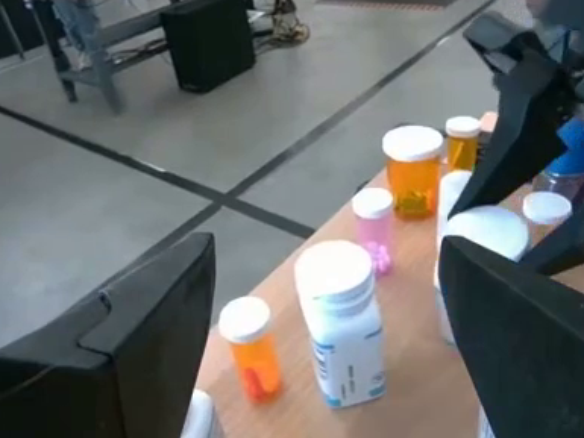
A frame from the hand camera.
Need to align with the small orange-capped vial seen at (249, 343): what's my horizontal and vertical correction? Answer in m. Leave out the unit. Positive means right and up.
=> [-0.033, -0.113]
Along the gripper's forward direction, how far do the fingertips have left to the small orange-capped vial seen at (249, 343)? Answer in m. Leave out the unit.
=> 0.111
